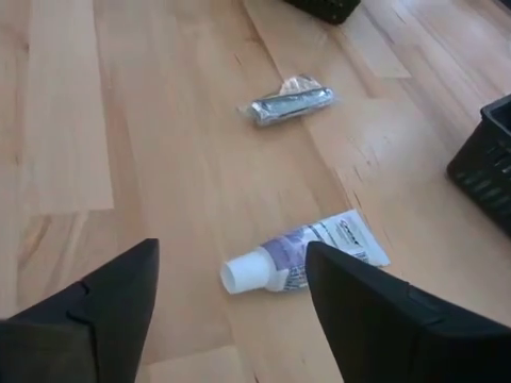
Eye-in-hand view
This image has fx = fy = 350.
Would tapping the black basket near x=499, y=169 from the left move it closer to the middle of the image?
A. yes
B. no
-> B. no
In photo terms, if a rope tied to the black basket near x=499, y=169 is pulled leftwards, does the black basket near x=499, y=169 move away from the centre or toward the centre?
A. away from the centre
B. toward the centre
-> B. toward the centre
